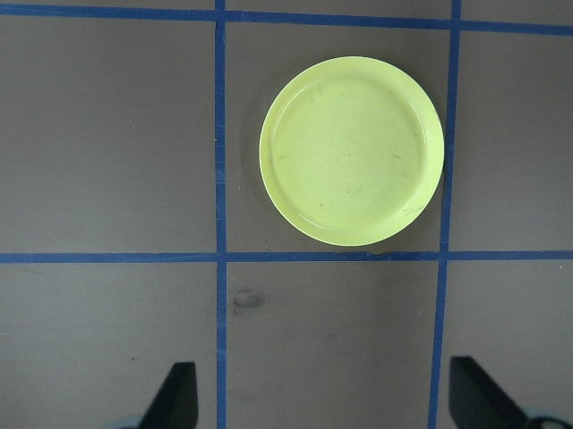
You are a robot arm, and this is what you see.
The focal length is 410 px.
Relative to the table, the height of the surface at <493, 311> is 0.0 centimetres.
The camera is 42.7 centimetres above the table.
